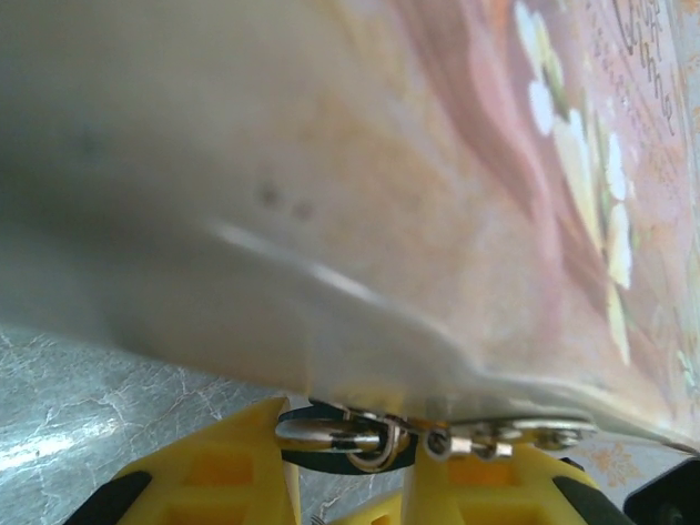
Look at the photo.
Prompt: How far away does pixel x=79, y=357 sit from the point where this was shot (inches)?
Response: It's about 5.2 inches away.

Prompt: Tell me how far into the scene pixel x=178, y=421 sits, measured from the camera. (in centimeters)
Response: Looks like 16.4 centimeters.

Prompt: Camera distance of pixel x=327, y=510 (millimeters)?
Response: Maybe 250 millimeters.

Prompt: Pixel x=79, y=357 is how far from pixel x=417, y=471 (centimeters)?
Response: The distance is about 11.6 centimeters.

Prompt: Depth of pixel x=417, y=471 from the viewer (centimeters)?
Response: About 6.5 centimeters.

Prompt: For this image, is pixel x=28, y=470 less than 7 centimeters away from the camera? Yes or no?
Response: no

